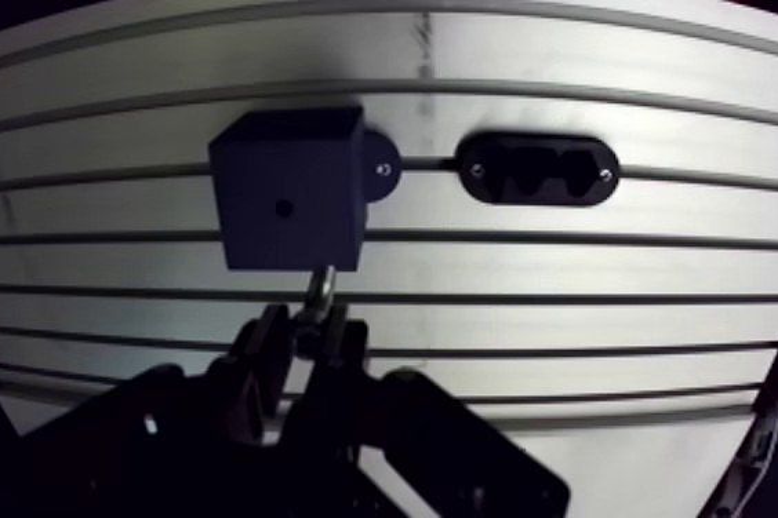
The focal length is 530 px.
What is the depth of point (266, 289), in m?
0.380
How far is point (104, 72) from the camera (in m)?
0.295
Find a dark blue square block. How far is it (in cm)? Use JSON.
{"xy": [284, 154], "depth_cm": 25.4}
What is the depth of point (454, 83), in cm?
30.5
